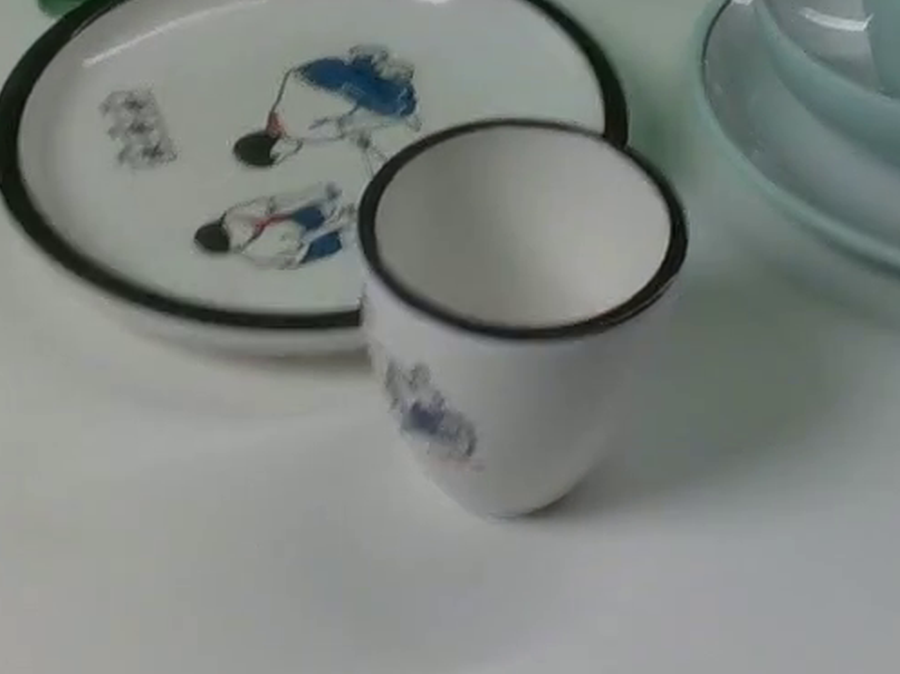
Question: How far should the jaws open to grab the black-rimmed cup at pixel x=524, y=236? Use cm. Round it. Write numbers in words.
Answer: Seven centimetres

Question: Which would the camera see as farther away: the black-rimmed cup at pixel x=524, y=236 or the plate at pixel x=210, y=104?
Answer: The plate

